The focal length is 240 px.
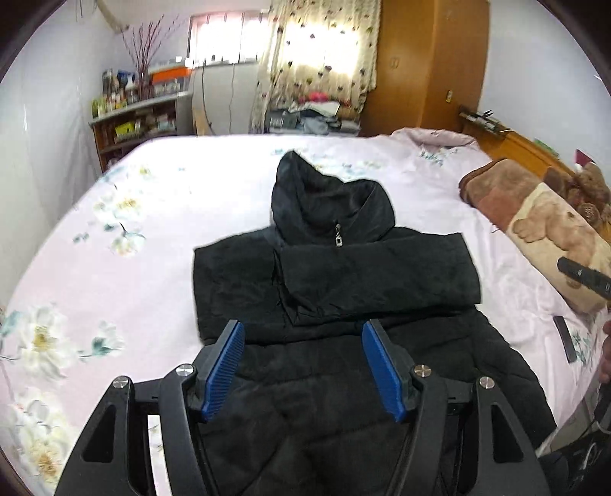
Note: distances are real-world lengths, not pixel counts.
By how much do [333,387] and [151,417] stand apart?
0.217 metres

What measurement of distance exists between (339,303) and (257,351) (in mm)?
117

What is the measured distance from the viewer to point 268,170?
66.7cm

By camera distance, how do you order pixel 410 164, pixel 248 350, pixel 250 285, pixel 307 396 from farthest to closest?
pixel 410 164 > pixel 250 285 > pixel 248 350 > pixel 307 396

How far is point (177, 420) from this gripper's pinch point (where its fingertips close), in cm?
9.0

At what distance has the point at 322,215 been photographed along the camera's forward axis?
1.439 feet

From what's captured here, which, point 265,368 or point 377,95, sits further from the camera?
point 377,95

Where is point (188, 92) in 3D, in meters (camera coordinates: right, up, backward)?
(-0.818, 1.233, -1.223)

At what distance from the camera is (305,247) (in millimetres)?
335

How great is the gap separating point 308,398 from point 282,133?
161.7cm

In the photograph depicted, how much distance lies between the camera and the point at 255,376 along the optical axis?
225mm

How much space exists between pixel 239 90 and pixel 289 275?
1.807 m

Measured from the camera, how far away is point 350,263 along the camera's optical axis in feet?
1.096

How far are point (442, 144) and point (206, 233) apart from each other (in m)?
1.218

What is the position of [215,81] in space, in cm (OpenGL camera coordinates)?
(-66.1, 138.9, -131.6)

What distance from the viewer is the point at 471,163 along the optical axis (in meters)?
0.868

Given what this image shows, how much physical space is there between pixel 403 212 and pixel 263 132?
1375 millimetres

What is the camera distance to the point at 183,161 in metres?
0.677

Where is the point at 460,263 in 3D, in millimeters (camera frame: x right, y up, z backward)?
(298, -2, -370)

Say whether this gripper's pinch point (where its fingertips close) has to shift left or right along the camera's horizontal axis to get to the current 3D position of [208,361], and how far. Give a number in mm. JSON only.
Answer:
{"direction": "left", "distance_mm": 36}

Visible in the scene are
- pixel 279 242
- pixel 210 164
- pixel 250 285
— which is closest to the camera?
pixel 250 285

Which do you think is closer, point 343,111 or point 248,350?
point 248,350

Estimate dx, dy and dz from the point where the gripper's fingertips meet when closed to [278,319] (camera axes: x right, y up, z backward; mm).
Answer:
(-28, -35, -151)

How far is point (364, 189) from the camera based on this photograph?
499mm

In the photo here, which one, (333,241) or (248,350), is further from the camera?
(333,241)

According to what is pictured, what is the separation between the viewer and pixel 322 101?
4.561ft

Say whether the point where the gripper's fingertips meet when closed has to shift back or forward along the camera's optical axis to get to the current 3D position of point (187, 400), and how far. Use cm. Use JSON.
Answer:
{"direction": "back", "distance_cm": 7.0}
